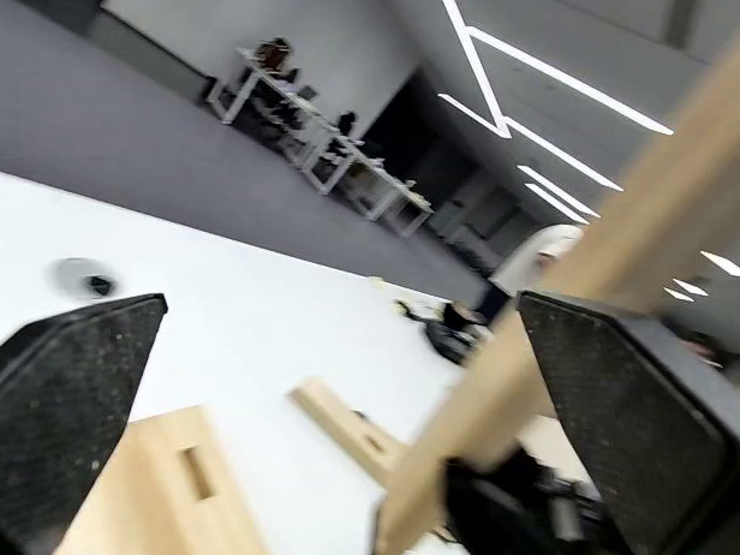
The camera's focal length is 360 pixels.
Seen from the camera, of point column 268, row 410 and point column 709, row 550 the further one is point column 268, row 410.
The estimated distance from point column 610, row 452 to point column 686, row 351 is 23mm.
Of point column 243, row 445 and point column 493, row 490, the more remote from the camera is point column 243, row 445.
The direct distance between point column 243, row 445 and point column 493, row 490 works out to 213mm.
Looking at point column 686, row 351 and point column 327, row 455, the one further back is point column 327, row 455.
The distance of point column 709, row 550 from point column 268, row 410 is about 345mm.
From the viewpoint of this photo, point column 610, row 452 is 68mm away.
